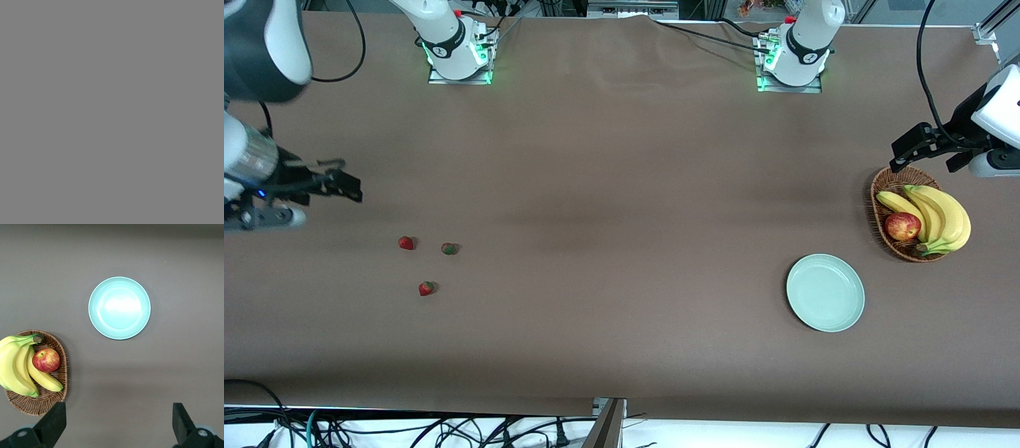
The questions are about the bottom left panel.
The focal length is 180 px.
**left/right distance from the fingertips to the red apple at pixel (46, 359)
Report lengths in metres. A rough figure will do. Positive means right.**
-0.24

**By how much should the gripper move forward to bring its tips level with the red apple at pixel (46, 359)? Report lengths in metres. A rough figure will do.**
0.37

